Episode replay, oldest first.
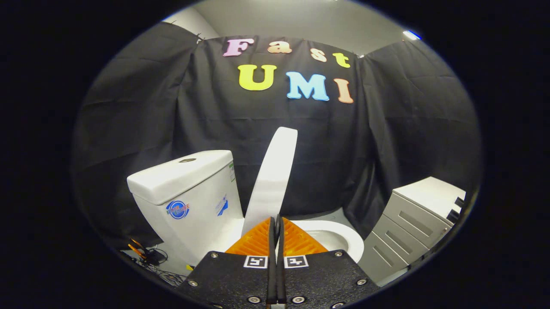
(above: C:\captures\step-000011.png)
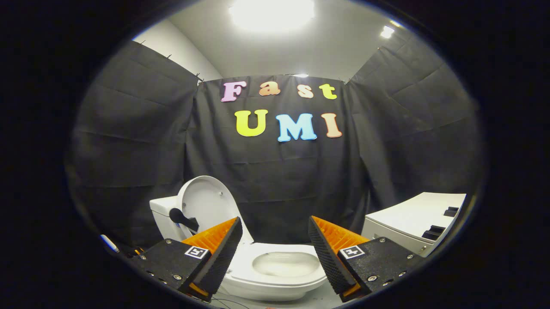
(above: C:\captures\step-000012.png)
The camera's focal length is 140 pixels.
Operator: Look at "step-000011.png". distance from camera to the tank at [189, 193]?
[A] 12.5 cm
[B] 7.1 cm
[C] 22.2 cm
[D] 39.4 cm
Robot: C
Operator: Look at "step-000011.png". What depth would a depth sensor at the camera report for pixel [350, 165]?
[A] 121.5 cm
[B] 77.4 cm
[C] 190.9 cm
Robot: A
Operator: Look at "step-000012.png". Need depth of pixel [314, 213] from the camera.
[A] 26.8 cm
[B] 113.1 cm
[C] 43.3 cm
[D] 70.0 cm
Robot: B
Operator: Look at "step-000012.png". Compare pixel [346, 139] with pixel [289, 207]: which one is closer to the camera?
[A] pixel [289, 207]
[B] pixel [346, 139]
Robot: A
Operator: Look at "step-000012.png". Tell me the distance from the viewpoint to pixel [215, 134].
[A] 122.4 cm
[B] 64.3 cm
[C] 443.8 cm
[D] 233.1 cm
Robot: A
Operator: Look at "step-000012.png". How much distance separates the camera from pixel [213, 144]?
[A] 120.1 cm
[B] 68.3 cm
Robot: A
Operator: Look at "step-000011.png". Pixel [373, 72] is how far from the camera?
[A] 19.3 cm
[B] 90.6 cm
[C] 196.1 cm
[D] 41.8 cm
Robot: B
